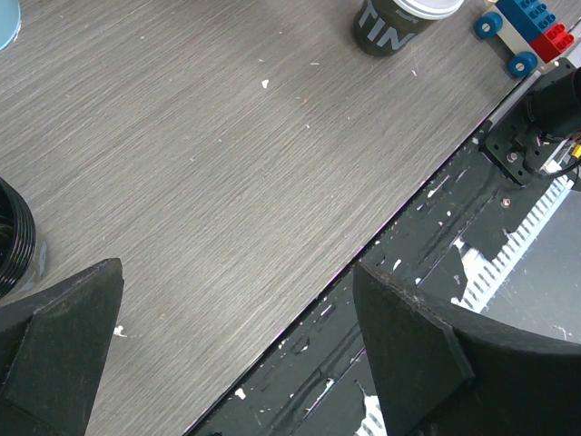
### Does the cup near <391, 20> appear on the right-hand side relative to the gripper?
Yes

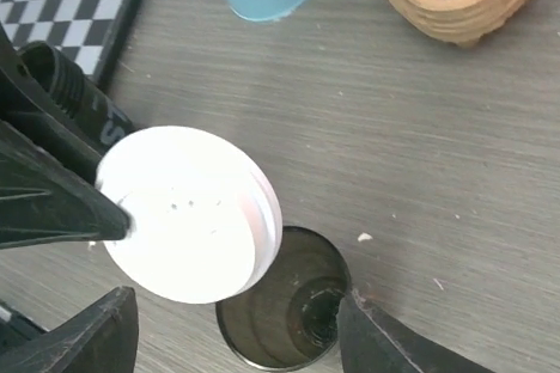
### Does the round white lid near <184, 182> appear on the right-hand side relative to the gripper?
No

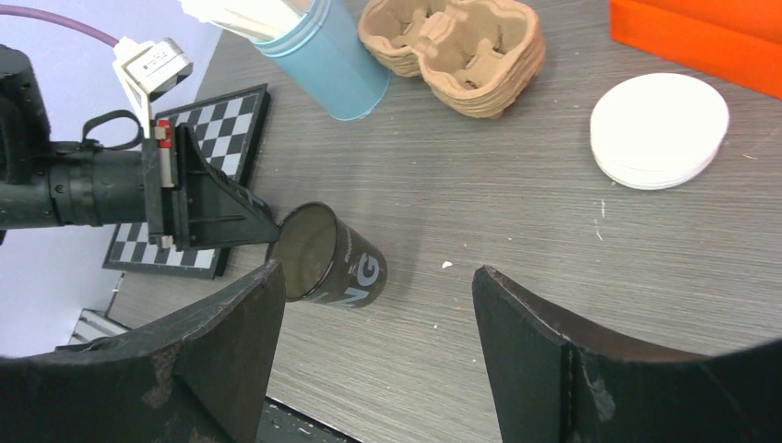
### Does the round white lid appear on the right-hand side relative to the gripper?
Yes

